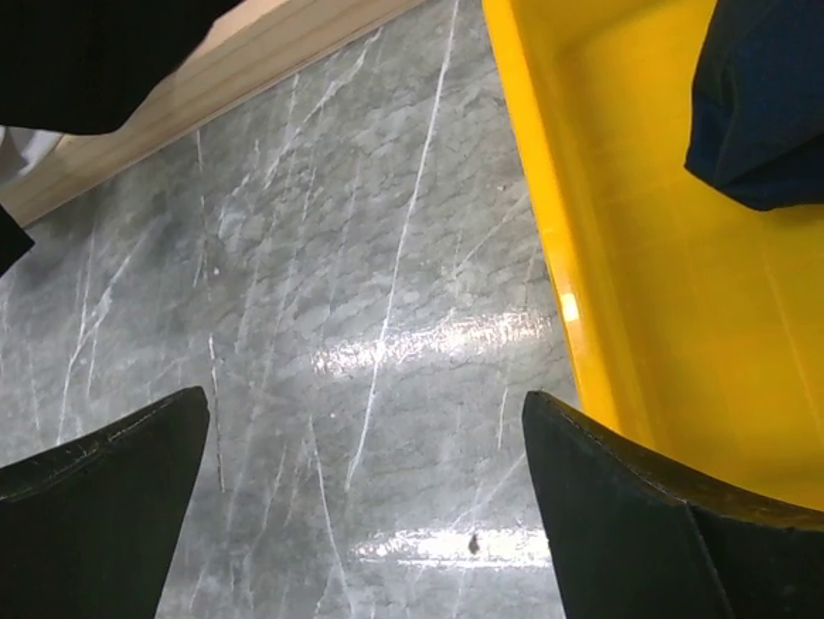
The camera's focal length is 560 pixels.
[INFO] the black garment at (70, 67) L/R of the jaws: Left.
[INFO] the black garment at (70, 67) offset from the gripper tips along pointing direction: 25 centimeters.
